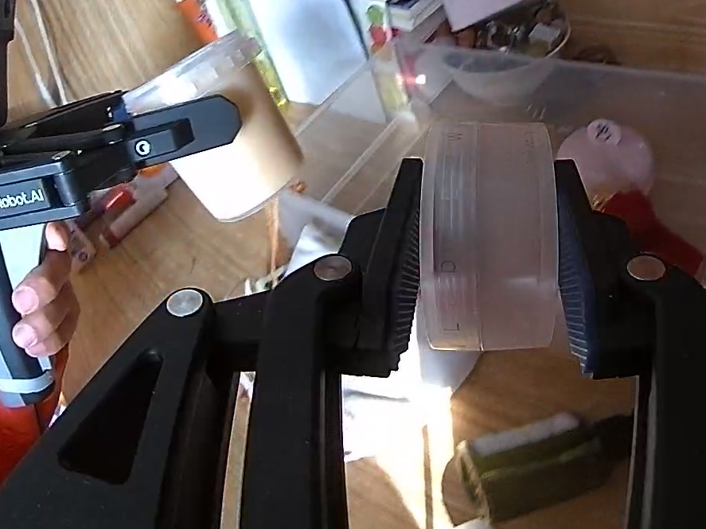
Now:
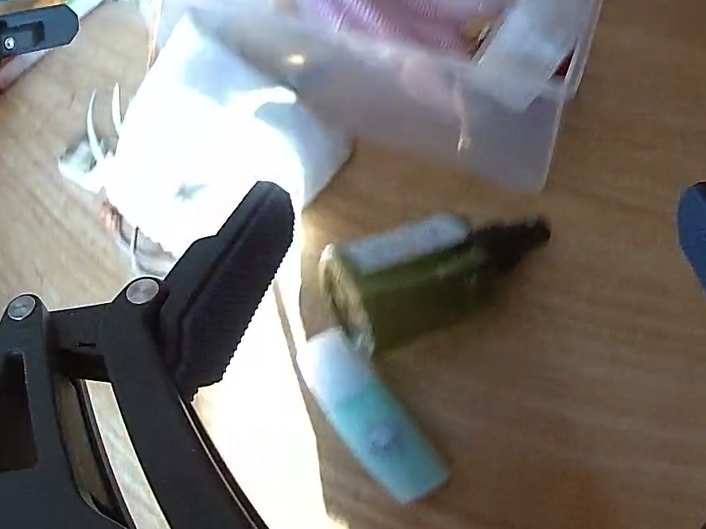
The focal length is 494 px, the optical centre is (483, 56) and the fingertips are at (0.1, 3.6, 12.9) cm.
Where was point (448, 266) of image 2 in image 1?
[572, 452]
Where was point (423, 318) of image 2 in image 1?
[549, 494]
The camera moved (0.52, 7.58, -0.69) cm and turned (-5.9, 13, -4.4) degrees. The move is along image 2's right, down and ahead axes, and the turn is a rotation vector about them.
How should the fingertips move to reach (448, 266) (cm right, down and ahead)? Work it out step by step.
Same point in image 1: (572, 452)
Lens distortion: too large to triangulate
Estimated depth ≈ 15.7 cm
Right of the camera ≈ -1.2 cm
Down from the camera ≈ 7.1 cm
Offset = (right, down, depth) - fingertips = (-1.2, 7.1, 15.7) - (0.1, 3.6, 12.9) = (-1.3, 3.5, 2.8) cm
If I closed now, would that point be between the fingertips? no
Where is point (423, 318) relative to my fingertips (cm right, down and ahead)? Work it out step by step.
Same point in image 1: (549, 494)
Lens distortion: too large to triangulate
Estimated depth ≈ 14.7 cm
Right of the camera ≈ -2.0 cm
Down from the camera ≈ 8.7 cm
Offset = (right, down, depth) - fingertips = (-2.0, 8.7, 14.7) - (0.1, 3.6, 12.9) = (-2.1, 5.1, 1.8) cm
If I closed now, would that point be between the fingertips? no
